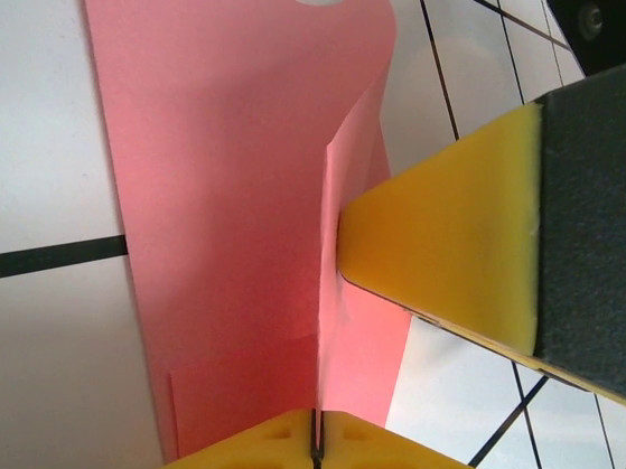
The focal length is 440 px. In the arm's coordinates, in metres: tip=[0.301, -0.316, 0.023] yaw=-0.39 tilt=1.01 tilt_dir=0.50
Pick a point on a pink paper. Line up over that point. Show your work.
Pink paper: pixel (230, 94)
Spot straight below the gripper: (273, 428)
Gap right in the picture ≈ -0.018 m
Gap up in the picture ≈ 0.080 m
Picture right, in the arm's axes = (cos(yaw), sin(yaw)) = (cos(-0.39), sin(-0.39)) = (0.925, -0.380)
Picture up, in the arm's axes = (-sin(yaw), cos(yaw)) = (0.380, 0.925)
Move = gap right × picture right + gap up × picture up = -0.018 × (0.925, -0.380) + 0.080 × (0.380, 0.925) = (0.014, 0.081) m
New position = tip + move = (0.301, -0.316) + (0.014, 0.081) = (0.315, -0.235) m
Distance to move = √(0.014² + 0.081²) = 0.082 m
Lined up to begin with (within 0.02 m)? 0.082 ≥ 0.02, so no
